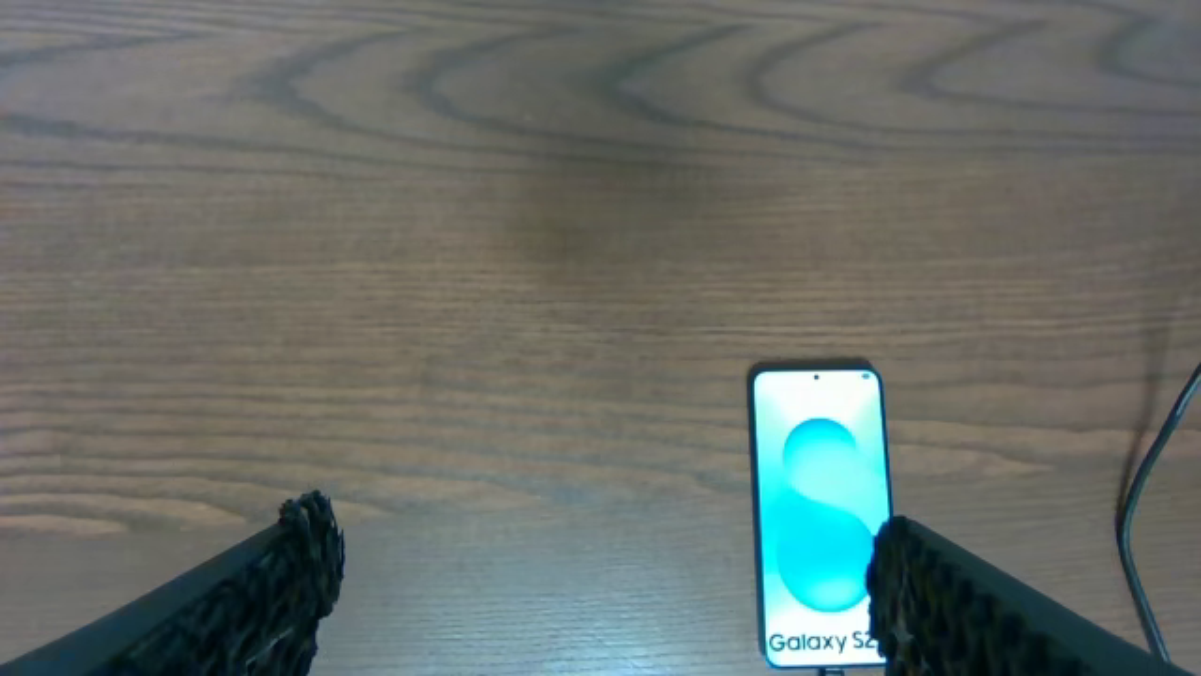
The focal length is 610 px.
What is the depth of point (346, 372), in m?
0.336
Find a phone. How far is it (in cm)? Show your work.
Location: (819, 440)
Endpoints: (755, 517), (890, 511)
Size in the image = sqrt((890 - 755)^2 + (517 - 511)^2) = 135 px
Actual size ≈ 7.4 cm
Distance from the camera = focal length * actual size / size in the image = 610 * 7.4 / 135 = 33.4 cm
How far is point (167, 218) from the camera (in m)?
0.346
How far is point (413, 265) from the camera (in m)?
0.348
